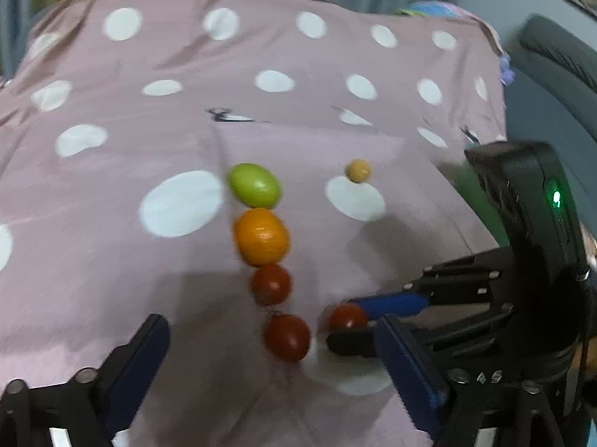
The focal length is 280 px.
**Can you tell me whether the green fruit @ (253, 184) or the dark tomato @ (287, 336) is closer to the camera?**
Of the green fruit @ (253, 184) and the dark tomato @ (287, 336), nearest the camera position is the dark tomato.

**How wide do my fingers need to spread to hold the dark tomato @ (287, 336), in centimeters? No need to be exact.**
The span of the dark tomato @ (287, 336) from edge to edge is 3 cm.

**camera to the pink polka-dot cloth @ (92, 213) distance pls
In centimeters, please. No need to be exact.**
The range from the camera to the pink polka-dot cloth @ (92, 213) is 21 cm.

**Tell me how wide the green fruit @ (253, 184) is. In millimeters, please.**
The real width of the green fruit @ (253, 184) is roughly 50 mm.

